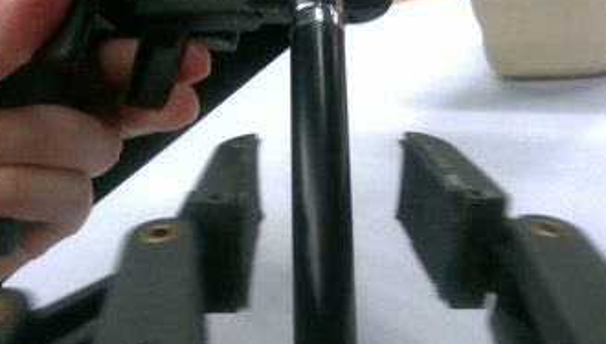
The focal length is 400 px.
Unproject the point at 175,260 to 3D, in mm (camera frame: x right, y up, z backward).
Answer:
(-21, -15, -66)

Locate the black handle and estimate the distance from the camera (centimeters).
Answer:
(322, 197), 8.8 centimeters

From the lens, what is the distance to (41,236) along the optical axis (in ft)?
0.44

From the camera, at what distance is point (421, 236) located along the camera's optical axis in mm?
93

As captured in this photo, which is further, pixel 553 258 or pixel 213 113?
pixel 213 113

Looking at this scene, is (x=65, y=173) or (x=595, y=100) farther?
(x=595, y=100)

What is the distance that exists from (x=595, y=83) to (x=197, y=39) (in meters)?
0.21

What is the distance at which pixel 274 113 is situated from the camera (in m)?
0.39

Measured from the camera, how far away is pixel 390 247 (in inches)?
7.54

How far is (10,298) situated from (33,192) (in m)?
0.07

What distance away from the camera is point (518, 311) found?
0.07 m

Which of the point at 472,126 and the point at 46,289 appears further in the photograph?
the point at 46,289

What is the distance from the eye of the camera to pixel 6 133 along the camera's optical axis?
0.11 meters

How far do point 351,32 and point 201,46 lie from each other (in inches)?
15.29

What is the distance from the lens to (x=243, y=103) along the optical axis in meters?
0.46

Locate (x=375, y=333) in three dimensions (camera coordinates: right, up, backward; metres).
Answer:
(0.029, -0.065, -0.159)

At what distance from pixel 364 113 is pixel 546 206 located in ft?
0.54

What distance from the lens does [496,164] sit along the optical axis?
0.20m
